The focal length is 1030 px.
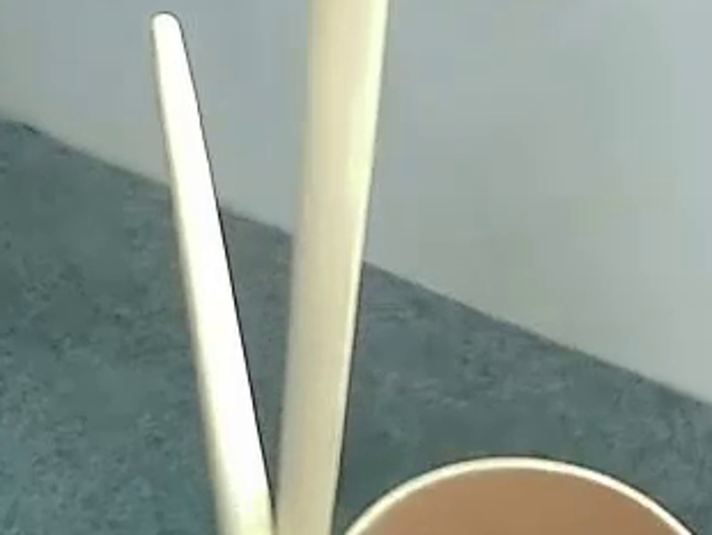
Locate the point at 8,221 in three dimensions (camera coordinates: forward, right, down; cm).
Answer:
(58.8, -19.4, -2.5)

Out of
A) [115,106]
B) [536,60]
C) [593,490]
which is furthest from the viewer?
[115,106]

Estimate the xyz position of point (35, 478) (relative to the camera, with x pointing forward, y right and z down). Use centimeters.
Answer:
(44.5, -13.9, 9.2)

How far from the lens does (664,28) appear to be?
0.367 metres

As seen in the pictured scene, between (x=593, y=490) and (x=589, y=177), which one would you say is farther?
(x=589, y=177)

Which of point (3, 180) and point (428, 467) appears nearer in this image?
point (428, 467)

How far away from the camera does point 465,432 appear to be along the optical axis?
17.68 inches

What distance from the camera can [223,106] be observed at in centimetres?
53.3

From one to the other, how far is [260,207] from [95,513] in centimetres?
19.9

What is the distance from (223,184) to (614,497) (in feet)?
1.327

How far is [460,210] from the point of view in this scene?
1.566 ft

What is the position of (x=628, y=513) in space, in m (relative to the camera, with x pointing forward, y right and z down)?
(0.194, 0.052, 0.047)

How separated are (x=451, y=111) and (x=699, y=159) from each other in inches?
4.23

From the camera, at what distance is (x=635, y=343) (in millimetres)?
459

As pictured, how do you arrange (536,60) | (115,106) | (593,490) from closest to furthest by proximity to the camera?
(593,490) < (536,60) < (115,106)

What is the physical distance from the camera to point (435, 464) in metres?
0.436

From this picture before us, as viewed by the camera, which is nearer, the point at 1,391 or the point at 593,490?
the point at 593,490

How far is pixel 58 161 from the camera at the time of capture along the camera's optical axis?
630 mm

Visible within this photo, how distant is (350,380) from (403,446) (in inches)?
1.88

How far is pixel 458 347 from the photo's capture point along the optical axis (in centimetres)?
48.9

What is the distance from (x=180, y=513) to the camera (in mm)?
425

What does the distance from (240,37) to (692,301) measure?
0.237 meters

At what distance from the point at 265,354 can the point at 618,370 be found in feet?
0.545
